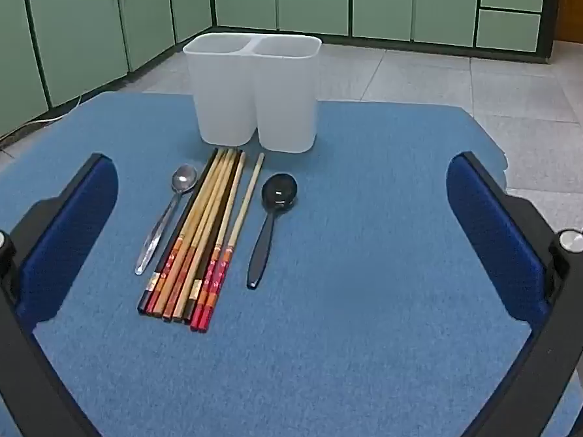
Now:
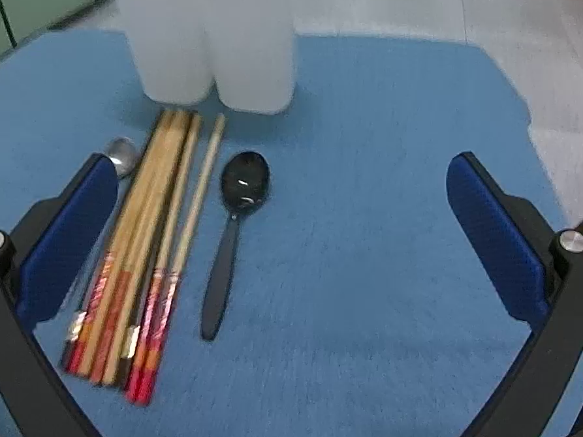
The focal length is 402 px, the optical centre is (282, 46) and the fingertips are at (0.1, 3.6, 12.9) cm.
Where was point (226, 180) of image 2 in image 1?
[266, 191]
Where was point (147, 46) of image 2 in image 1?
[208, 102]
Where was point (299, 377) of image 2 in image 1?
[316, 312]
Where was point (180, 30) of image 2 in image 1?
[234, 89]
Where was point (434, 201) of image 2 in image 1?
[422, 209]
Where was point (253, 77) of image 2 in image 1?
[286, 125]
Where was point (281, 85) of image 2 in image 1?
[306, 131]
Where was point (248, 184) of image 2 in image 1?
[282, 193]
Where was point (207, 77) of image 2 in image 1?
[251, 126]
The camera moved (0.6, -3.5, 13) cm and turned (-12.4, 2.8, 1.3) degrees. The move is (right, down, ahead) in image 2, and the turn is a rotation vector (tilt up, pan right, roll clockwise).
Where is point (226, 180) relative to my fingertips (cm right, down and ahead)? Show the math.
Same point in image 1: (266, 191)
Lens distortion: small
Corrected for the turn = (266, 191) rotated by (12.4, -2.8, -1.3) degrees = (250, 99)
Parallax in y = 99 - 180 = -81 px
Pixels from centre = 99 - 46 = 53 px
Depth = (focal length · move down - pixels from centre · move ahead) / parallax = (402 · (-3.5) - 53 · 13) / (-81) = (-1407 - 689) / (-81) = -2096 / (-81) = 25.9 cm
Right of the camera ≈ -3.8 cm
Down from the camera ≈ 9.0 cm
From the fingertips = (right, down, depth) - fingertips = (-3.8, 9.0, 25.9) - (0.1, 3.6, 12.9) = (-3.9, 5.4, 13.0) cm
Between the fingers? no
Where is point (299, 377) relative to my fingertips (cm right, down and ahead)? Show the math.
Same point in image 1: (316, 312)
Lens distortion: too large to triangulate
Depth ≈ 15.5 cm
Right of the camera ≈ 0.9 cm
Down from the camera ≈ 17.2 cm
From the fingertips = (right, down, depth) - fingertips = (0.9, 17.2, 15.5) - (0.1, 3.6, 12.9) = (0.8, 13.6, 2.6) cm
Between the fingers? no
